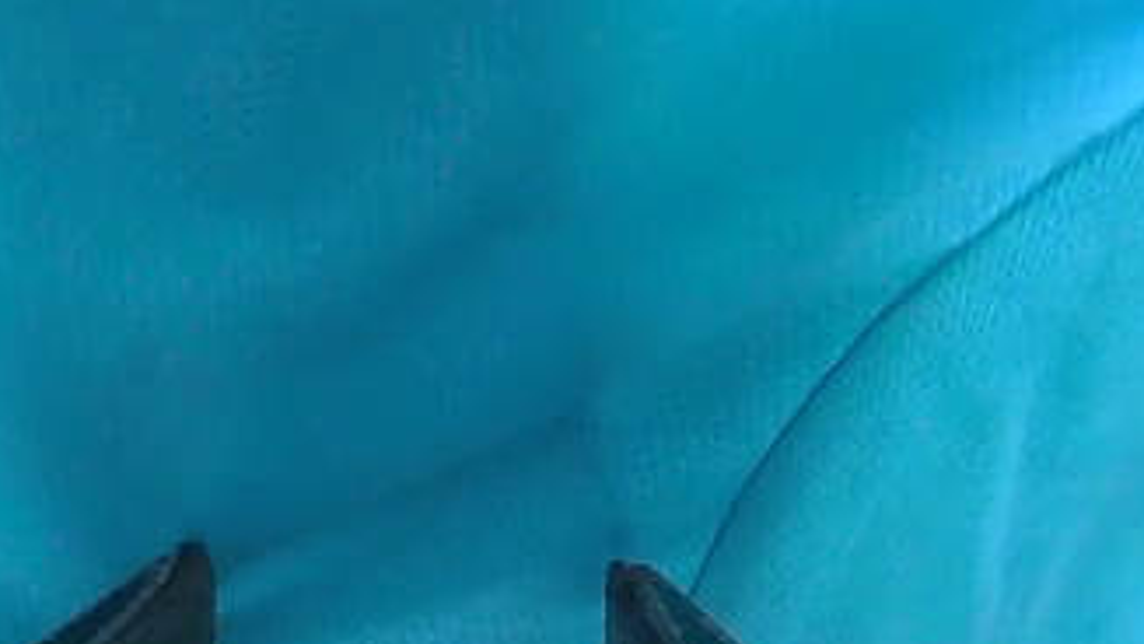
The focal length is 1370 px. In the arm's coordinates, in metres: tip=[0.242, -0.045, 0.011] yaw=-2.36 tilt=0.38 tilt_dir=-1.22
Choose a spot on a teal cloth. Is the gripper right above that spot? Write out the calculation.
Teal cloth: pixel (876, 110)
Where the gripper would land: (398, 567)
Offset right in the image ≈ 0.049 m
Offset up in the image ≈ 0.050 m
Image right, in the arm's axes = (cos(yaw), sin(yaw)) = (cos(-2.36), sin(-2.36)) = (-0.710, -0.704)
Image up, in the arm's axes = (-sin(yaw), cos(yaw)) = (0.704, -0.710)
Move = offset right * image right + offset up * image up = 0.049 * (-0.710, -0.704) + 0.050 * (0.704, -0.710) = (0.000, -0.070) m
New position = tip + move = (0.242, -0.045) + (0.000, -0.070) = (0.242, -0.115) m
Length of the move = sqrt(0.000^2 + (-0.070)^2) = 0.070 m
Lined up (within 0.02 m)? 0.070 >= 0.02, so no
